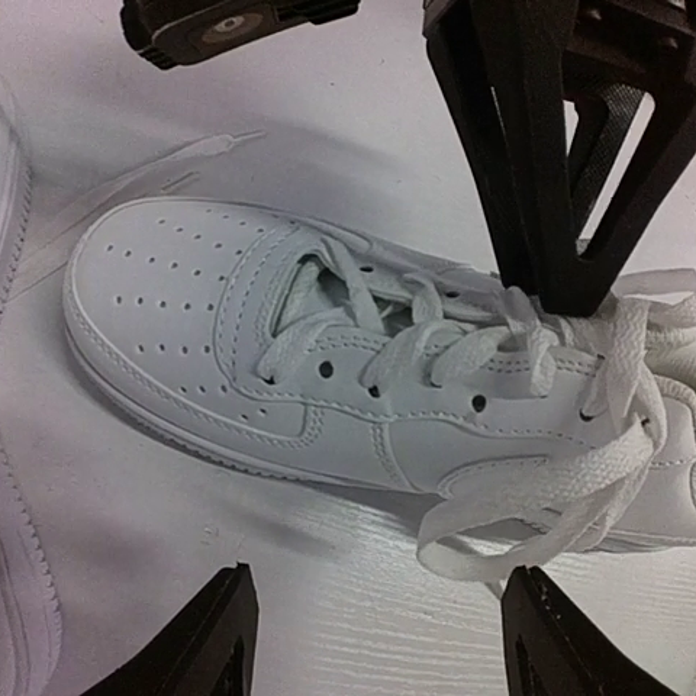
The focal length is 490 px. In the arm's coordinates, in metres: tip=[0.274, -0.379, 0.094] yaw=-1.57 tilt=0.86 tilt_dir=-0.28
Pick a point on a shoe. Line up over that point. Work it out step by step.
Shoe: pixel (287, 347)
Spot straight below the gripper: (318, 558)
Offset right in the picture: about -0.021 m
Offset up in the picture: about 0.056 m
Picture right, in the arm's axes = (cos(yaw), sin(yaw)) = (cos(-1.57), sin(-1.57)) = (0.001, -1.000)
Picture up, in the arm's axes = (-sin(yaw), cos(yaw)) = (1.000, 0.001)
Move = offset right * picture right + offset up * picture up = -0.021 * (0.001, -1.000) + 0.056 * (1.000, 0.001) = (0.056, 0.021) m
New position = tip + move = (0.274, -0.379) + (0.056, 0.021) = (0.330, -0.358) m
Length of the move = sqrt(0.056^2 + 0.021^2) = 0.060 m
Lined up to begin with (within 0.02 m)? 0.060 >= 0.02, so no
